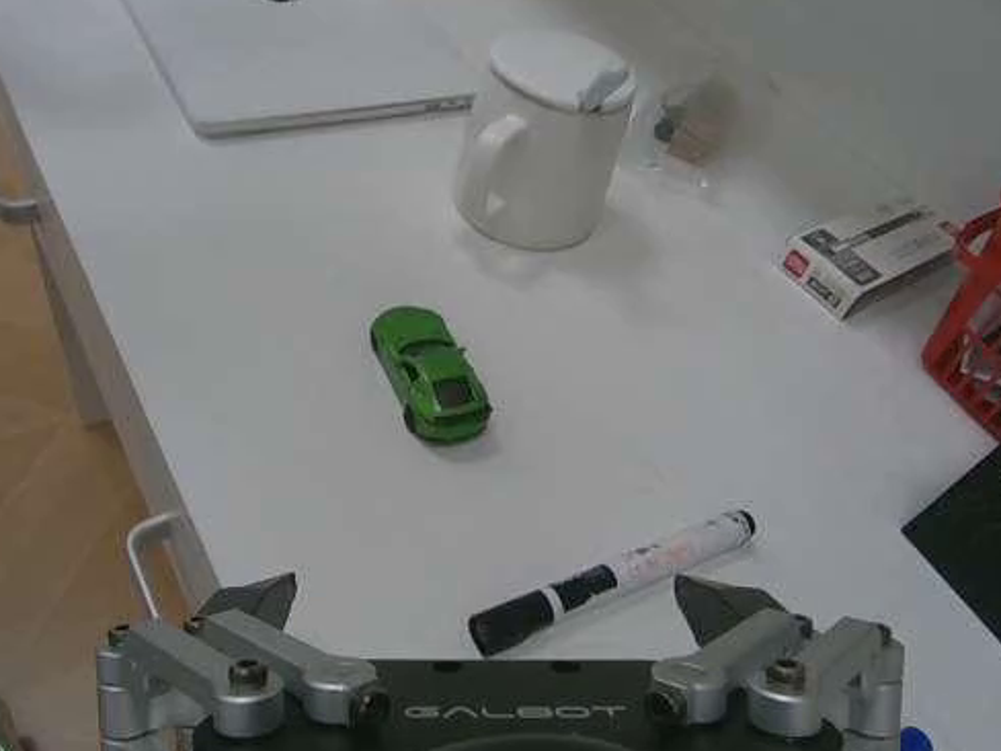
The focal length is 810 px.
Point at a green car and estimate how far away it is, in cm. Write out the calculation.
Location: (431, 374)
Opposite edges: (393, 391), (466, 359)
Span in pixels = √((466 - 393)² + (391 - 359)²) = 80 px
True span ≈ 3.8 cm
Depth = focal length × true span / span in pixels = 810 × 3.8 / 80 = 38.5 cm
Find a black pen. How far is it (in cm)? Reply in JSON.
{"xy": [612, 579], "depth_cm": 33.3}
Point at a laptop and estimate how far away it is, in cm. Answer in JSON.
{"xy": [284, 31], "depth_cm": 56.6}
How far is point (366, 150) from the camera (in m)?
0.511
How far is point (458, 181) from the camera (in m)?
0.481
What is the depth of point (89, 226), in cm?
42.3
